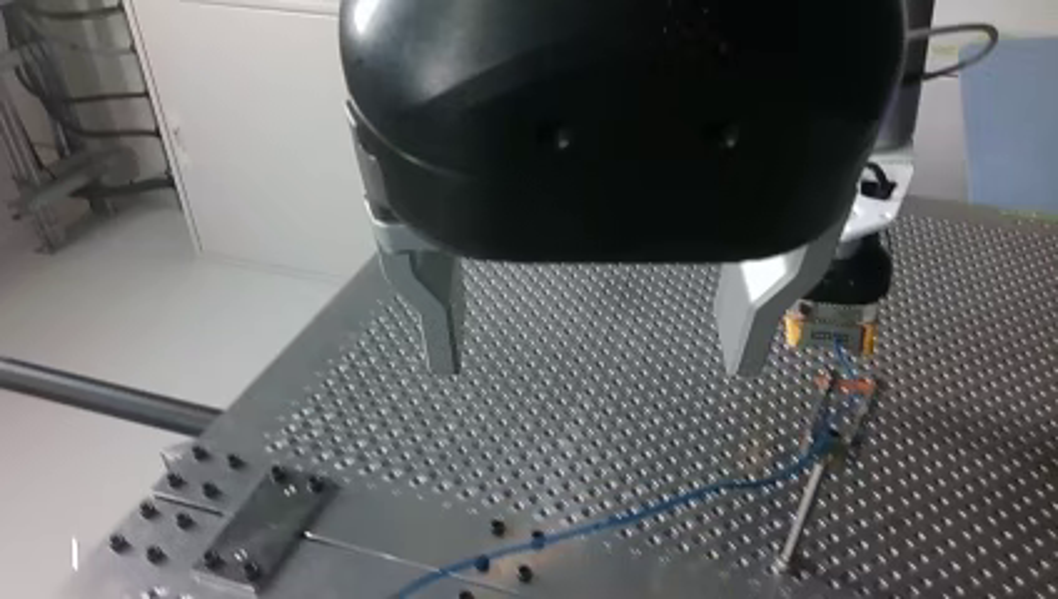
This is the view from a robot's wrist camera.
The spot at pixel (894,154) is 23 cm above the table.
